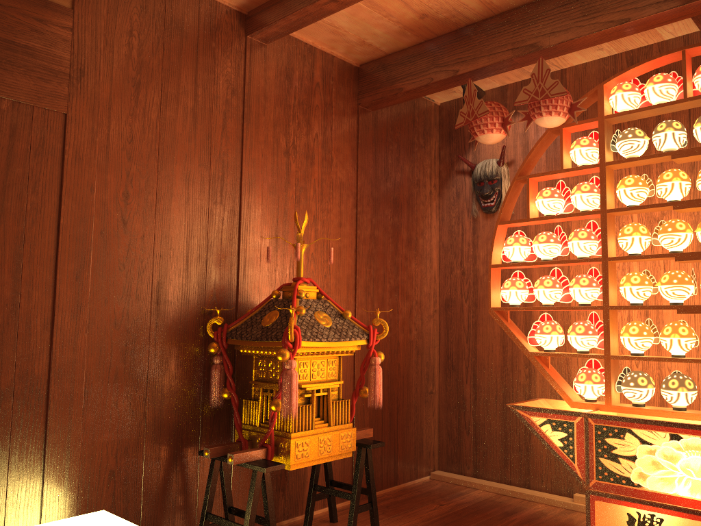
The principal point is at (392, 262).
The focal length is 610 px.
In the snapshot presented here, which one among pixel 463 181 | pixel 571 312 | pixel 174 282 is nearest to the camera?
pixel 174 282

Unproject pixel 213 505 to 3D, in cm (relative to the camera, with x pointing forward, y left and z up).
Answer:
(272, 80, -109)

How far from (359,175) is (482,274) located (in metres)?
1.03

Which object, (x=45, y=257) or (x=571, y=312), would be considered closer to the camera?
(x=45, y=257)

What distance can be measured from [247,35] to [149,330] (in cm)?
151

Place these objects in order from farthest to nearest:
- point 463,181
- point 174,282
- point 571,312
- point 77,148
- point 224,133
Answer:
point 463,181, point 571,312, point 224,133, point 174,282, point 77,148

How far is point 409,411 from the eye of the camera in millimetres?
3808

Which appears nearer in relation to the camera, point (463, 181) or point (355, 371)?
point (355, 371)

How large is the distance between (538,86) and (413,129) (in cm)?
139

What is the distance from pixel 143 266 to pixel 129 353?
364 mm

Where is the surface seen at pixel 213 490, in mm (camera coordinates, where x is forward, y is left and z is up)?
(2524, 746, -947)

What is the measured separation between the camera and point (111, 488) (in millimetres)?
2384

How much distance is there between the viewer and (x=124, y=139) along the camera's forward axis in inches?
98.6

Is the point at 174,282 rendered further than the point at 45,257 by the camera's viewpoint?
Yes

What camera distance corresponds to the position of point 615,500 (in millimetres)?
2513

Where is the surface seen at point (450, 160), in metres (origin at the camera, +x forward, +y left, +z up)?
(4.15, -0.39, 0.70)

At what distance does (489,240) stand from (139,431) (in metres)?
2.33

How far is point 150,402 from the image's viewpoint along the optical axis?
99.3 inches

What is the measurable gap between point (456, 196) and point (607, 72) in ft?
3.94

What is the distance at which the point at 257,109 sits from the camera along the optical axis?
9.91 feet

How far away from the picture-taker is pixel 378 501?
3.40 meters

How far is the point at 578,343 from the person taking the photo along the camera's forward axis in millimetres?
2797

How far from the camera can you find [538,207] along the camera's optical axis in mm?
3002
